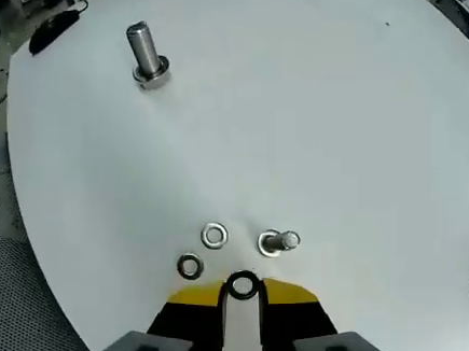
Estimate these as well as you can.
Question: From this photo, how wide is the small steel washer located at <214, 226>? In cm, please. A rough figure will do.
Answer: about 2 cm

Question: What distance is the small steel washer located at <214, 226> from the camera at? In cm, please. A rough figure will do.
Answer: about 16 cm

